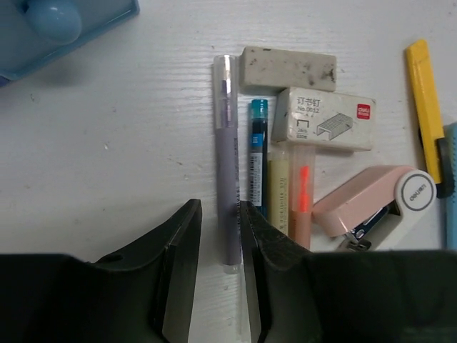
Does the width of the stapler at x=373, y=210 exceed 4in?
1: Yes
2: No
2: No
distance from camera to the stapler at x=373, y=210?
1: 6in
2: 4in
1: 6in
